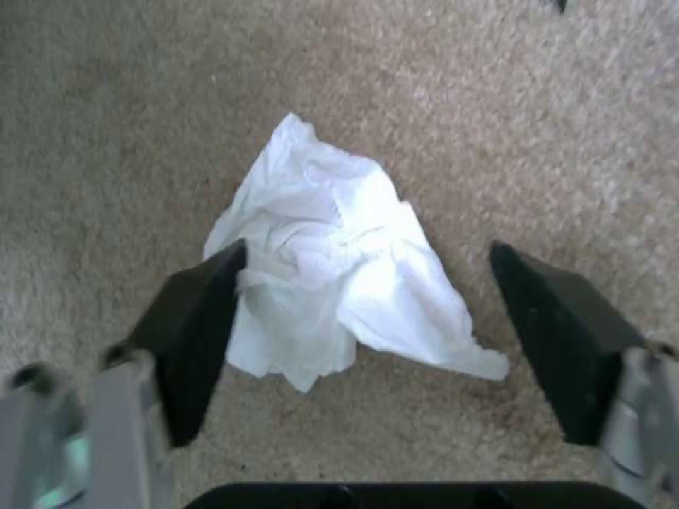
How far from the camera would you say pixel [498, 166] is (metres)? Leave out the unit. 0.140
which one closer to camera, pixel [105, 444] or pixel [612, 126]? pixel [105, 444]
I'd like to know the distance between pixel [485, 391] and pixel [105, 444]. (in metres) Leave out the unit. 0.126
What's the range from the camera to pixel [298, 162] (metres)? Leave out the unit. 0.146
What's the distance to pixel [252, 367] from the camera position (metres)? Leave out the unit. 0.139
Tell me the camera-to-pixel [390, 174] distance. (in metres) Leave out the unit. 0.147
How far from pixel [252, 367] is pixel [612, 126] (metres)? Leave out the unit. 0.160
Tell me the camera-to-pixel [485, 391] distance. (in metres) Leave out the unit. 0.137
